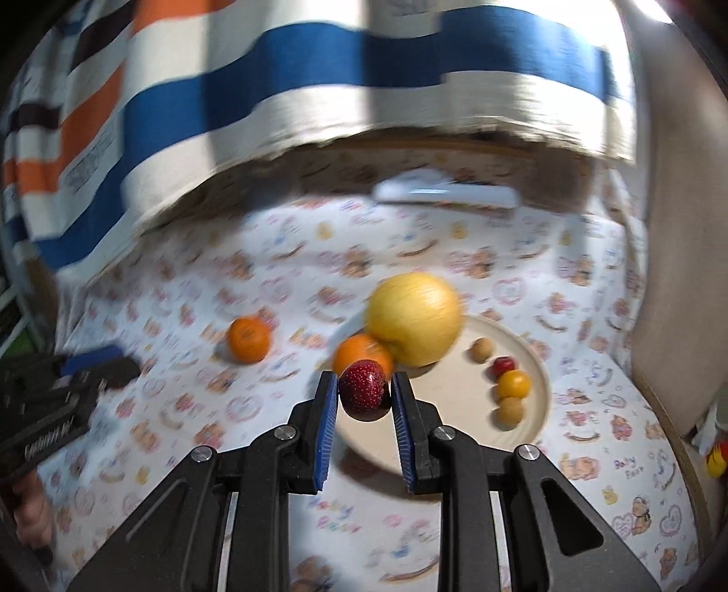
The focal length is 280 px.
From where the picture was taken, pixel (422, 345) is about 218 millimeters away.
From where the picture was taken, pixel (359, 369) is about 119 millimeters away.
From where the picture was taken, the plate @ (537, 409) is about 187 millimeters away.
From where the picture was taken, pixel (315, 460) is about 69 millimeters away.
From where the picture was taken, the strawberry @ (364, 388) is about 114 millimeters away.
From where the picture was taken, pixel (478, 149) is about 329 millimeters away.
Between pixel (432, 350) and pixel (241, 208), the greater distance from the camera belongs to pixel (241, 208).
